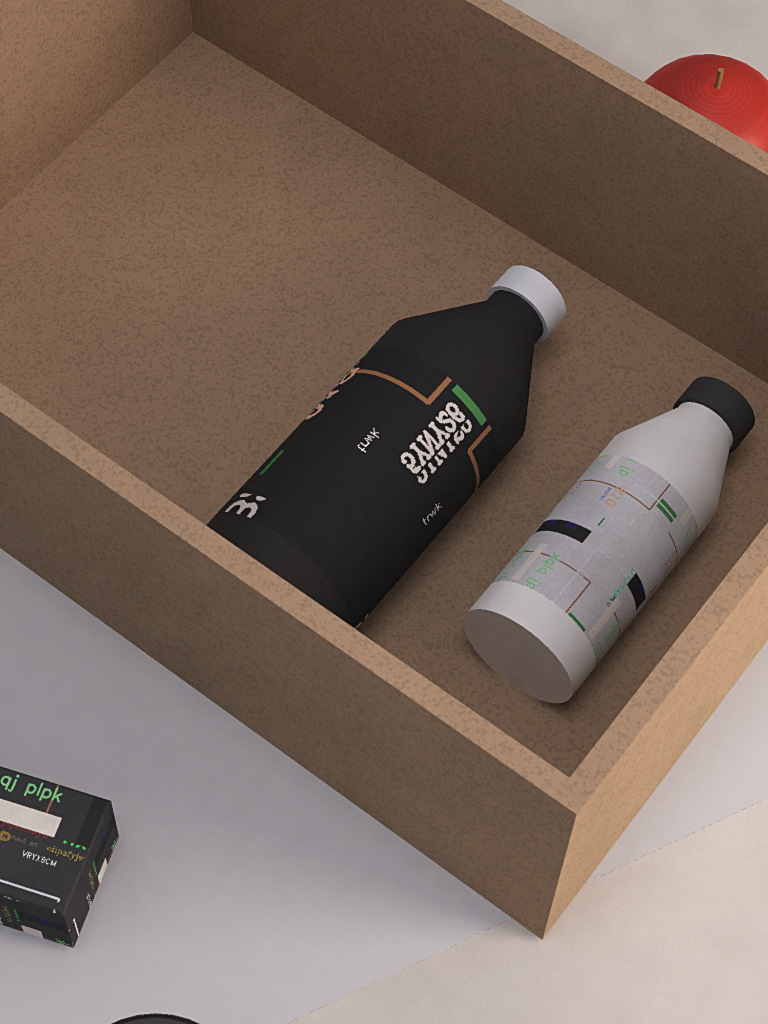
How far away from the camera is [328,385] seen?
887mm

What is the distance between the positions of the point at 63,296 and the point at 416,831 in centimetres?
28.3

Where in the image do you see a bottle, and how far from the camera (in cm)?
(395, 448), 79.6 cm

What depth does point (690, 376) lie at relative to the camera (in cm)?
89.4

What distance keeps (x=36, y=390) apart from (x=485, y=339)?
0.190m

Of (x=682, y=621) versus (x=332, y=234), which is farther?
(x=332, y=234)

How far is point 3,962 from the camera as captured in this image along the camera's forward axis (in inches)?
30.16

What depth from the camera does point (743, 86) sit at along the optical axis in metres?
0.894

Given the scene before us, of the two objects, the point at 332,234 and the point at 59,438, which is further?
the point at 332,234

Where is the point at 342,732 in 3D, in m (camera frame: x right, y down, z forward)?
(-0.014, 0.077, 0.752)

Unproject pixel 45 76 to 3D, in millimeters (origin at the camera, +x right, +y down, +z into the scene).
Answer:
(-141, -181, 898)

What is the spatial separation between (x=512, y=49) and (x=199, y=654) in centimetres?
26.6

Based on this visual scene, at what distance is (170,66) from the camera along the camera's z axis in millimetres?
970

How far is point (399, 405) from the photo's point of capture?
2.635 ft

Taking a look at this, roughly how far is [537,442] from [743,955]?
0.223 m

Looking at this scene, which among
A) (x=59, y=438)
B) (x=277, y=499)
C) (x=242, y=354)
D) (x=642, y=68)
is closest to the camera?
(x=59, y=438)

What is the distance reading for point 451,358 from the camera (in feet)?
2.672

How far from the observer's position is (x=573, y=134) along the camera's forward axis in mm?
856
